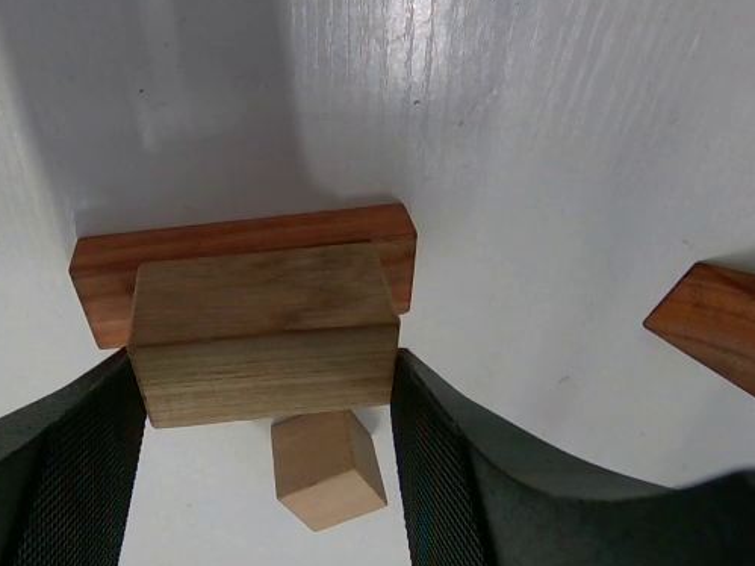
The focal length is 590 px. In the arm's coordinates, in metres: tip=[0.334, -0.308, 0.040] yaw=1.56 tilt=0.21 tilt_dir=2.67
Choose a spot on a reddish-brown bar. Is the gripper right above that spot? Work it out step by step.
Reddish-brown bar: pixel (242, 244)
Going straight down, the gripper lands at: (269, 355)
Offset right in the picture ≈ -0.005 m
Offset up in the picture ≈ 0.020 m
Picture right, in the arm's axes = (cos(yaw), sin(yaw)) = (cos(1.56), sin(1.56)) = (0.011, 1.000)
Picture up, in the arm's axes = (-sin(yaw), cos(yaw)) = (-1.000, 0.011)
Move = offset right · picture right + offset up · picture up = -0.005 · (0.011, 1.000) + 0.020 · (-1.000, 0.011) = (-0.020, -0.005) m
Goal = tip + move = (0.334, -0.308) + (-0.020, -0.005) = (0.314, -0.313) m
Length of the move = √((-0.020)² + (-0.005)²) = 0.021 m
Lined up (within 0.02 m)? 0.021 ≥ 0.02, so no
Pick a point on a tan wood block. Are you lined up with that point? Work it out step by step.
Tan wood block: pixel (262, 335)
Going straight down, the gripper lands at: (269, 355)
Offset right in the picture ≈ -0.001 m
Offset up in the picture ≈ 0.020 m
Picture right, in the arm's axes = (cos(yaw), sin(yaw)) = (cos(1.56), sin(1.56)) = (0.011, 1.000)
Picture up, in the arm's axes = (-sin(yaw), cos(yaw)) = (-1.000, 0.011)
Move = offset right · picture right + offset up · picture up = -0.001 · (0.011, 1.000) + 0.020 · (-1.000, 0.011) = (-0.020, -0.001) m
Goal = tip + move = (0.334, -0.308) + (-0.020, -0.001) = (0.314, -0.309) m
Length of the move = √((-0.020)² + (-0.001)²) = 0.02002 m
Lined up (within 0.02 m)? 0.02002 ≥ 0.02, so no
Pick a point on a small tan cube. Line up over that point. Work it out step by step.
Small tan cube: pixel (329, 468)
Going straight down, the gripper lands at: (269, 355)
Offset right in the picture ≈ 0.020 m
Offset up in the picture ≈ -0.064 m
Picture right, in the arm's axes = (cos(yaw), sin(yaw)) = (cos(1.56), sin(1.56)) = (0.011, 1.000)
Picture up, in the arm's axes = (-sin(yaw), cos(yaw)) = (-1.000, 0.011)
Move = offset right · picture right + offset up · picture up = 0.020 · (0.011, 1.000) + (-0.064) · (-1.000, 0.011) = (0.064, 0.019) m
Goal = tip + move = (0.334, -0.308) + (0.064, 0.019) = (0.398, -0.289) m
Length of the move = √(0.064² + 0.019²) = 0.067 m
Lined up already (within 0.02 m)? 0.067 ≥ 0.02, so no
